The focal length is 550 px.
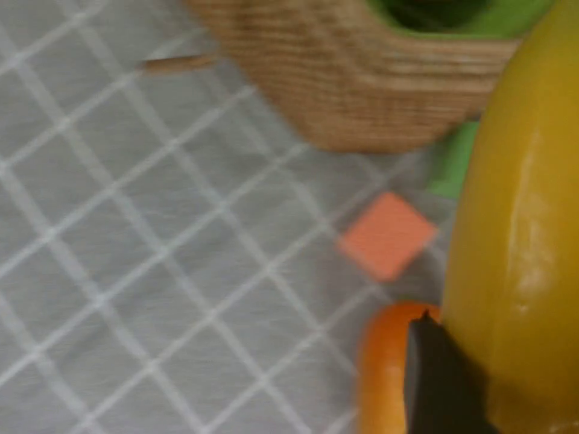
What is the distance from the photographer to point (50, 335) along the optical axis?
0.31m

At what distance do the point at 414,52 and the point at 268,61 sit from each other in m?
0.11

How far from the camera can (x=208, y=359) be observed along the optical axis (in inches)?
12.11

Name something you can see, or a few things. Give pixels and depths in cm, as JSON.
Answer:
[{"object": "banana", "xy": [559, 198], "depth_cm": 8.4}]

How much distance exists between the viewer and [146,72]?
33.1 cm

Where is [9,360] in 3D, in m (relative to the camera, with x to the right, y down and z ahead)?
(-0.154, 0.079, 0.305)

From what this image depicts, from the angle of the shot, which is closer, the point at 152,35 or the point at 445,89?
the point at 445,89

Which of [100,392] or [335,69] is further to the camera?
[100,392]

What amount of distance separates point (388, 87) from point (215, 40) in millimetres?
153

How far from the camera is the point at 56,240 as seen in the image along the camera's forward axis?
31.5cm

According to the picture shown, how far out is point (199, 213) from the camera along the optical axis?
32.0cm

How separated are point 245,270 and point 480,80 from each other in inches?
6.62

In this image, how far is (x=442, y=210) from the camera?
0.32m

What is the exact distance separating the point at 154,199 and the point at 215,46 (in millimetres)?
100

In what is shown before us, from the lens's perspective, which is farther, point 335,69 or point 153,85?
point 153,85

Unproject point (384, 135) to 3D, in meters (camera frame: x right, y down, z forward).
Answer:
(0.051, -0.044, 0.292)

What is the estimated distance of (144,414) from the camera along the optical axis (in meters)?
0.30

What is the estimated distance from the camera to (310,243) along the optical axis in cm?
31.8
